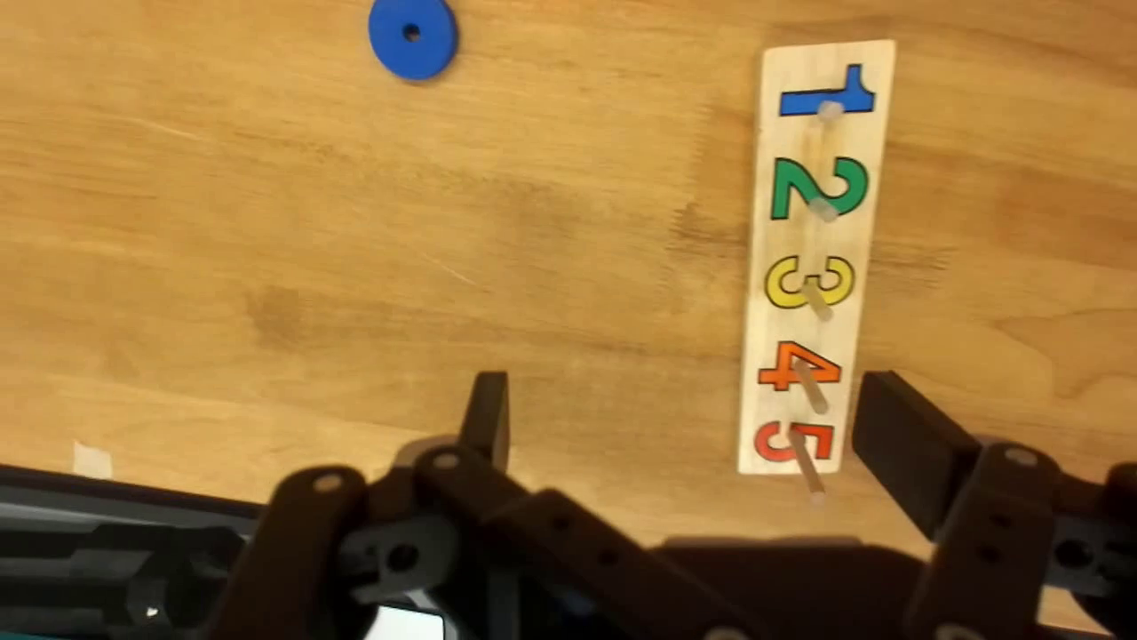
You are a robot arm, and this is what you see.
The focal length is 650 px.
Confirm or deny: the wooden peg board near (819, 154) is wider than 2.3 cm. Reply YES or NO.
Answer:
YES
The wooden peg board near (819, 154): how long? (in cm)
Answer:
21.6 cm
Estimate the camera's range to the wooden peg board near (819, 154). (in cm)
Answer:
29.1 cm
